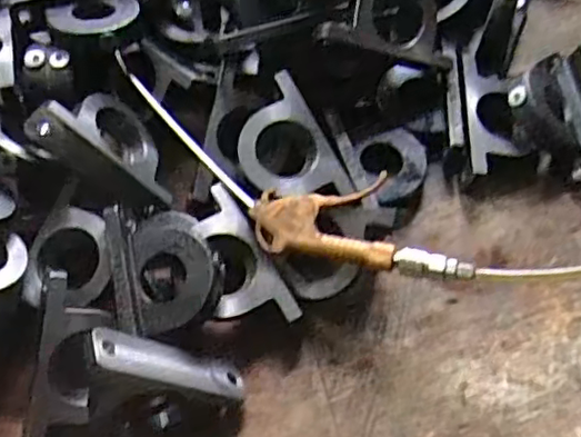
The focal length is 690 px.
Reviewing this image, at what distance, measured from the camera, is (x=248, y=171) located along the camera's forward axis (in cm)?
69.2

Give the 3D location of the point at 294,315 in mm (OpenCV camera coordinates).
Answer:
(4, 88, 631)

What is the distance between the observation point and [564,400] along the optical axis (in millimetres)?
622

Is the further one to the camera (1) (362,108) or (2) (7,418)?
(1) (362,108)

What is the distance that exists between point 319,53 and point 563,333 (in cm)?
37.2

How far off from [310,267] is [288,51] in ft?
0.81

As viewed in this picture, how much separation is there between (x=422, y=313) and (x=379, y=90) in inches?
9.87

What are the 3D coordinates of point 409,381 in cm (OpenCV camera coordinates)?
(10.7, 14.7, 62.7)

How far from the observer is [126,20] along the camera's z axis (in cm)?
68.8

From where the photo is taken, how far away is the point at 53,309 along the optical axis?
0.59 metres

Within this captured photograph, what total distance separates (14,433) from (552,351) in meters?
0.48

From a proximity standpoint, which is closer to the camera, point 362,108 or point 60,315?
point 60,315

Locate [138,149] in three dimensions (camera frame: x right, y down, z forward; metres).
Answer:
(-0.154, -0.070, 0.696)

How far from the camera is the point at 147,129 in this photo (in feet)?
2.32

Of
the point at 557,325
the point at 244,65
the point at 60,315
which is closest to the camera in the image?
the point at 60,315

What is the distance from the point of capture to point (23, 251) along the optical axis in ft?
2.02

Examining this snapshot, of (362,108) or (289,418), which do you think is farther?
(362,108)

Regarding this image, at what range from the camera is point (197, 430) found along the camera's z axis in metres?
0.60

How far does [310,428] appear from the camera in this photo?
609 mm

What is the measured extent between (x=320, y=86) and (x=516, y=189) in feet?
0.77

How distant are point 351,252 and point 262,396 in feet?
0.49

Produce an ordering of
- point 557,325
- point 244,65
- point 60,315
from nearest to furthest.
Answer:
point 60,315 → point 557,325 → point 244,65

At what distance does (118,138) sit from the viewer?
698 millimetres
